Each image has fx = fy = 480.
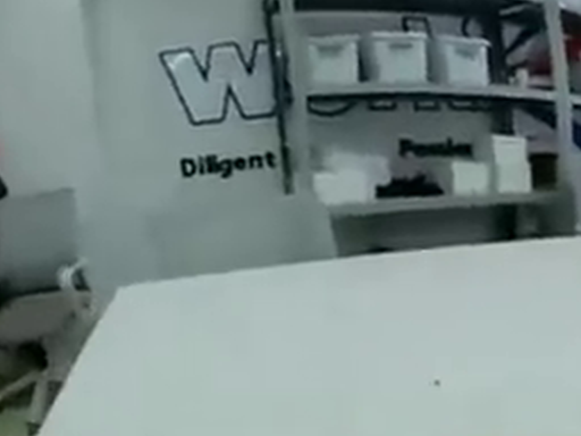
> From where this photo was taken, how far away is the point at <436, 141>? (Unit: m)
2.93 meters
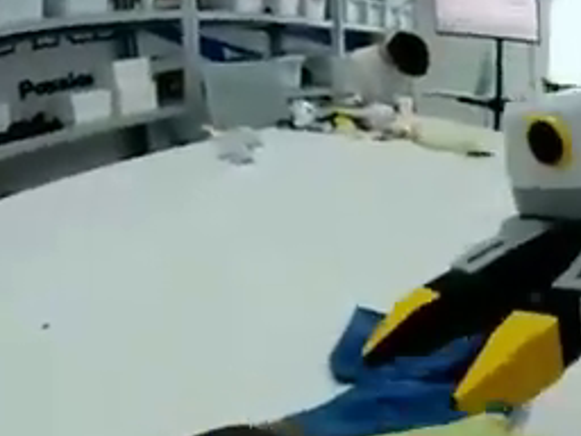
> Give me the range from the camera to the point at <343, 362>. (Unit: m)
0.41 meters
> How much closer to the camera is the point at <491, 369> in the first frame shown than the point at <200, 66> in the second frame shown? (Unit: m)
2.02 meters
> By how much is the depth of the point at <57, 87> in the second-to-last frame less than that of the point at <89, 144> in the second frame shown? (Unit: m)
0.51 meters
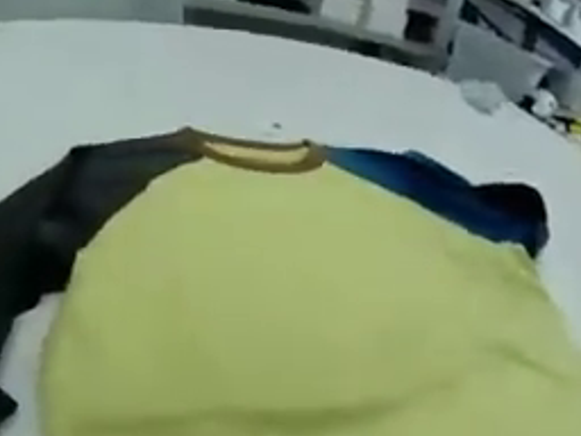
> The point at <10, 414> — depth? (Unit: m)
0.16 meters
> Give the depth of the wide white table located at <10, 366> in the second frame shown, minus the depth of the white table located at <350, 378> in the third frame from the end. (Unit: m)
-0.17 meters
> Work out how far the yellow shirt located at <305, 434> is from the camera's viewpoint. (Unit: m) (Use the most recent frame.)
0.19 meters
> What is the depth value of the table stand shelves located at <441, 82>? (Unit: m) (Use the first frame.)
2.24 meters
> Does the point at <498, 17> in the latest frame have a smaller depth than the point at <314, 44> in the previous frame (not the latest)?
yep
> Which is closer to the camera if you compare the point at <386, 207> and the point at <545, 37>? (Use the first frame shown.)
the point at <386, 207>
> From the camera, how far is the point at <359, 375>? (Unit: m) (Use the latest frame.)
0.23 meters
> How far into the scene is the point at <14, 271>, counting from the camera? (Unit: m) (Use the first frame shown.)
1.98 meters
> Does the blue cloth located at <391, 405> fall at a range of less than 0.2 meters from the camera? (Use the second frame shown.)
nope
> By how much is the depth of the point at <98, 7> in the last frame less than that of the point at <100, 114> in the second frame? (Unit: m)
1.40 meters
